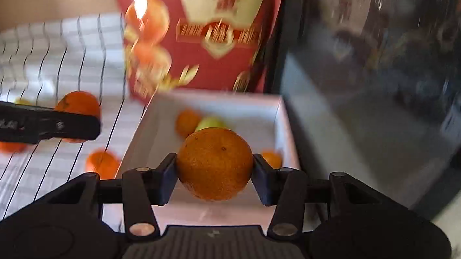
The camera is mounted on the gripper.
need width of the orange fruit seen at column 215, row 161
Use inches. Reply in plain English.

That'd be about 1.5 inches.

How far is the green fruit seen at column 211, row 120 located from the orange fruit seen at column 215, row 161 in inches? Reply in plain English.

About 8.8 inches apart.

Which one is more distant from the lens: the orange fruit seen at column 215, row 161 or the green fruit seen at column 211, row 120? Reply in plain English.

That's the green fruit.

